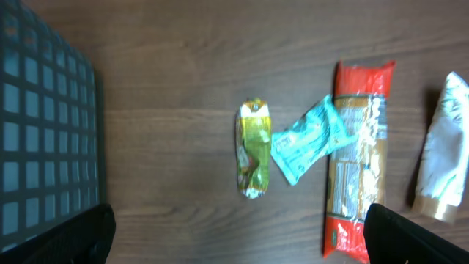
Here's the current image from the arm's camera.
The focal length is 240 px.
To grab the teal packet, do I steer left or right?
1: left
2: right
2
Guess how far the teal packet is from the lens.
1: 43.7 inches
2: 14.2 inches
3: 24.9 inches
2
